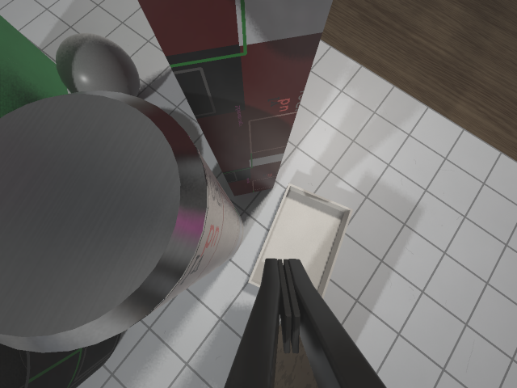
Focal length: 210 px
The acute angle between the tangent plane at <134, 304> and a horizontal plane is 45 deg.
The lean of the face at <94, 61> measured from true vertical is 54 deg.
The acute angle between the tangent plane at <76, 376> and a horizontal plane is 89 deg.
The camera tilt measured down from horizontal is 77 deg.
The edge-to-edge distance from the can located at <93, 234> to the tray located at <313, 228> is 1.6 cm.
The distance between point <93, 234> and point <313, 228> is 15.2 cm.
